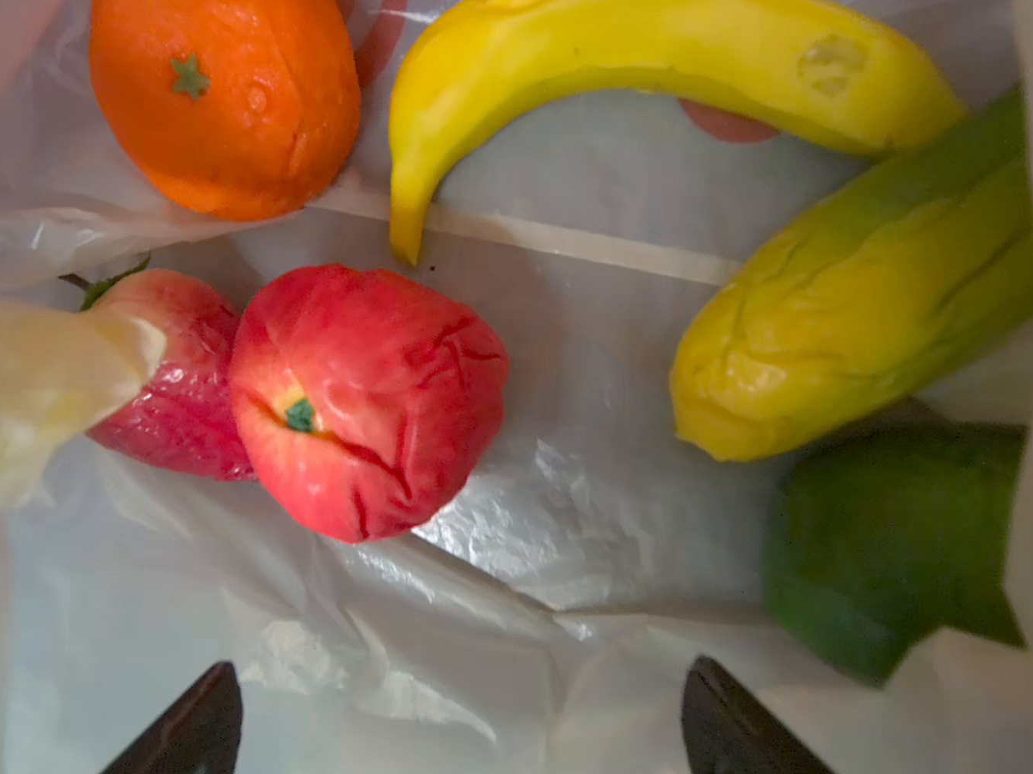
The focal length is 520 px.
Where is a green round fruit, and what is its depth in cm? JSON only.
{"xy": [885, 541], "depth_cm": 11.5}
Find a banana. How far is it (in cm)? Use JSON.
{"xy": [645, 47], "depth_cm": 14.1}
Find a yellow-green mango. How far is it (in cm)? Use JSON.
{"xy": [843, 310], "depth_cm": 11.7}
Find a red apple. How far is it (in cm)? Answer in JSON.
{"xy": [364, 406], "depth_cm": 11.8}
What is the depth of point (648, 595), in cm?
16.5
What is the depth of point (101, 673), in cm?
20.5
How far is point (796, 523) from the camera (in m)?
0.134
